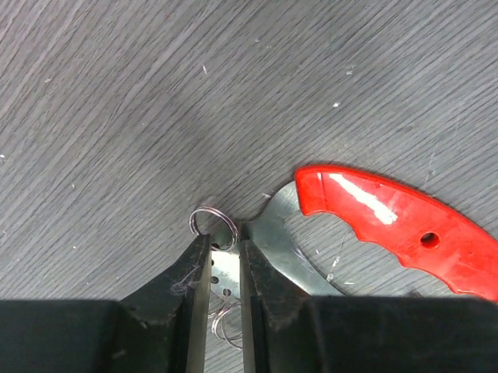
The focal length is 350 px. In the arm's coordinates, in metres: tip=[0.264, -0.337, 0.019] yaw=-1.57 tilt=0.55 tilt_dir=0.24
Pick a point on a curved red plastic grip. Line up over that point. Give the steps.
Curved red plastic grip: at (432, 238)
Spot straight below the gripper: (226, 236)
Gap right in the picture ≈ 0.085 m
Gap up in the picture ≈ 0.007 m
Picture right, in the arm's axes = (cos(yaw), sin(yaw)) = (cos(-1.57), sin(-1.57)) = (0.001, -1.000)
Picture up, in the arm's axes = (-sin(yaw), cos(yaw)) = (1.000, 0.001)
Move = gap right × picture right + gap up × picture up = 0.085 × (0.001, -1.000) + 0.007 × (1.000, 0.001) = (0.007, -0.085) m
Goal = tip + move = (0.264, -0.337) + (0.007, -0.085) = (0.271, -0.422) m
Distance to move = √(0.007² + (-0.085)²) = 0.085 m
Lined up already (within 0.02 m)? 0.085 ≥ 0.02, so no
